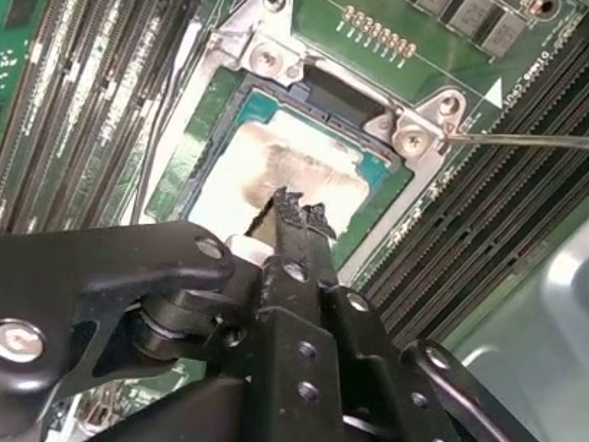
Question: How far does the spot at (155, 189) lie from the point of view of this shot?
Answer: It's roughly 17.1 cm from the lens.

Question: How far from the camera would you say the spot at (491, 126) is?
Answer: 16.9 cm, roughly.

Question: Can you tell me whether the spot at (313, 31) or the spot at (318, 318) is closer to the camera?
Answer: It's the spot at (318, 318).

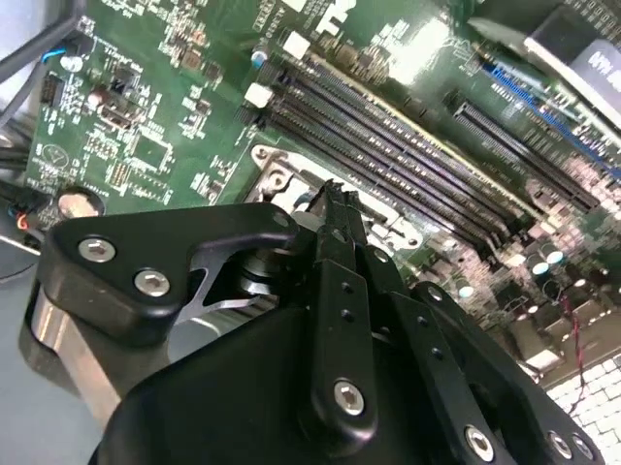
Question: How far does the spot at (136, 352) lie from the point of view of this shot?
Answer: It's roughly 6.8 cm from the lens.

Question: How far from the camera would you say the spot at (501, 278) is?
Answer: 22.3 cm, roughly.

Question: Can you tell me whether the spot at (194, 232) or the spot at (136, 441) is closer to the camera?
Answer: It's the spot at (136, 441).

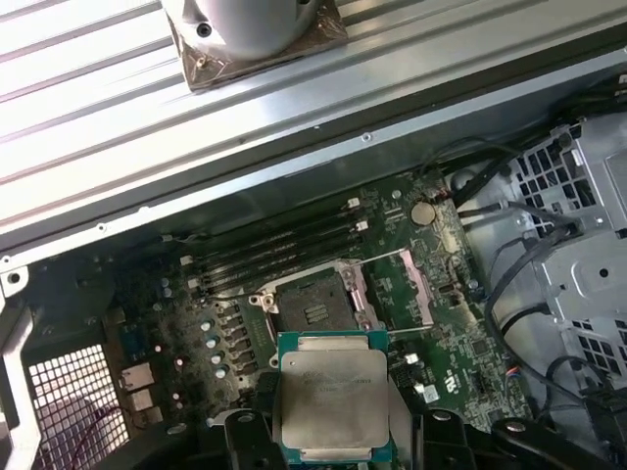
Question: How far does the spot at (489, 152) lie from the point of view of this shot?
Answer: It's roughly 35.2 cm from the lens.

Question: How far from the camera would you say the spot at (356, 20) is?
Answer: 37.5 cm, roughly.

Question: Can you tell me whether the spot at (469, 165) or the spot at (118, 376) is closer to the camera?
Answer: It's the spot at (118, 376).

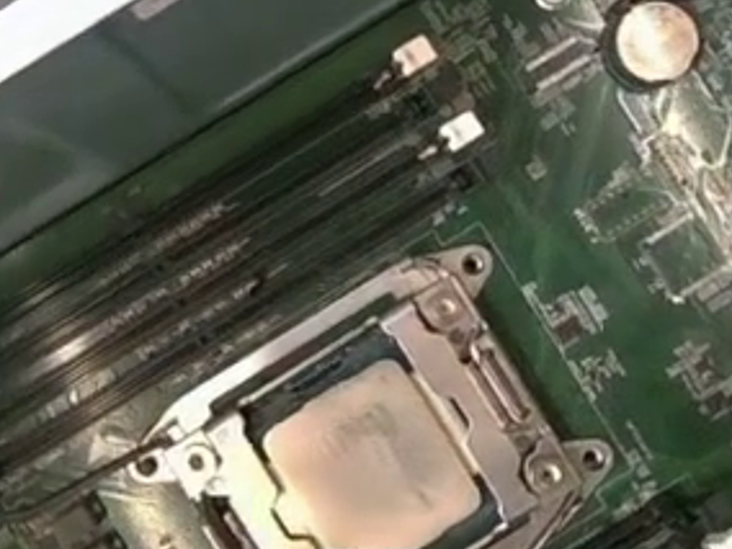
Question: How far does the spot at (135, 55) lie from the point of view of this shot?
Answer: It's roughly 16.3 cm from the lens.

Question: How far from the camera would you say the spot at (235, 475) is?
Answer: 24.6 cm, roughly.

